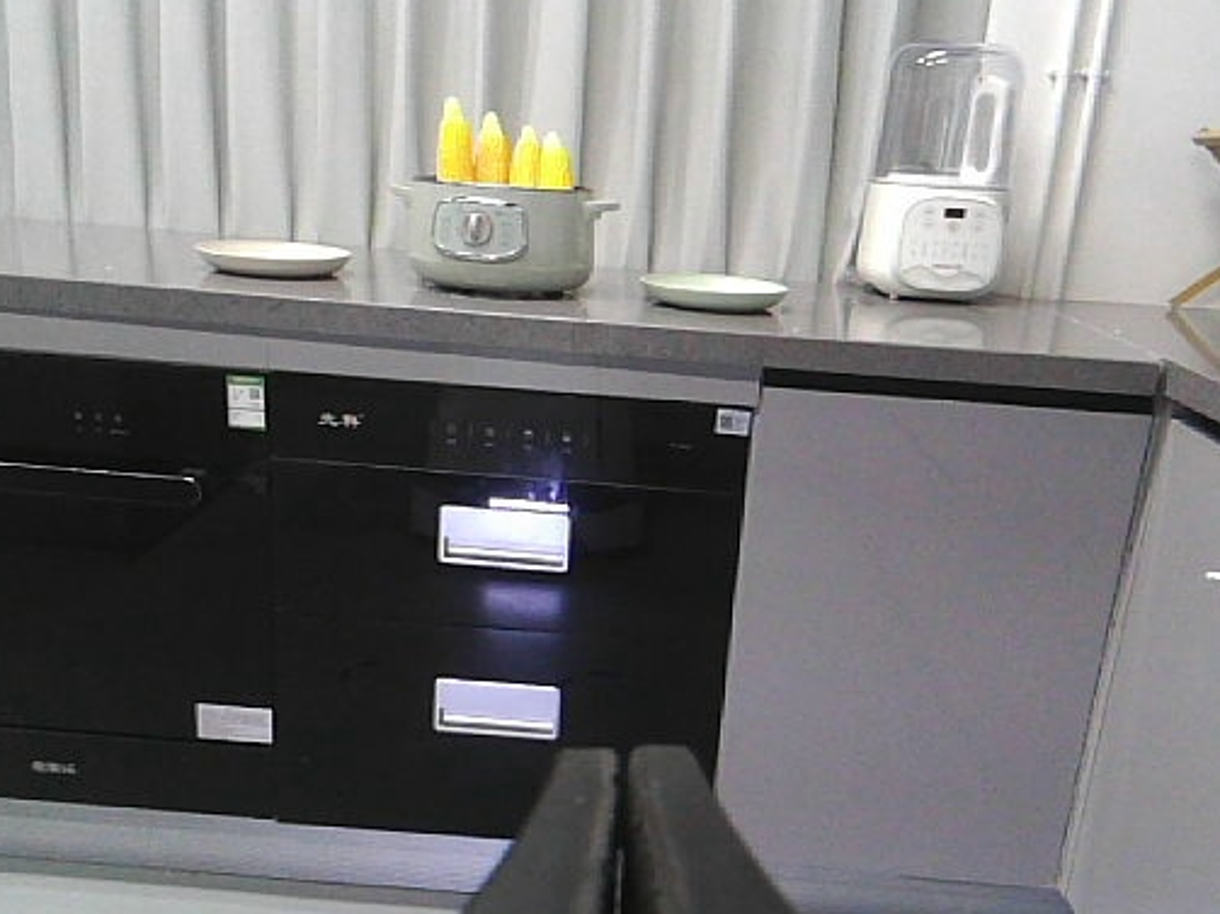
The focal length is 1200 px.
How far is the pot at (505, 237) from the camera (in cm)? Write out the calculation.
Actual size: about 24.7 cm
Opposite edges: (408, 231), (592, 243)
Size in pixels = sqrt((592 - 408)^2 + (243 - 231)^2) = 184 px
Depth = focal length * actual size / size in pixels = 1200 * 24.7 / 184 = 161.1 cm
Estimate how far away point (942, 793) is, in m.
1.599
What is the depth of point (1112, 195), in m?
1.897
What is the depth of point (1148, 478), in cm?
143.2
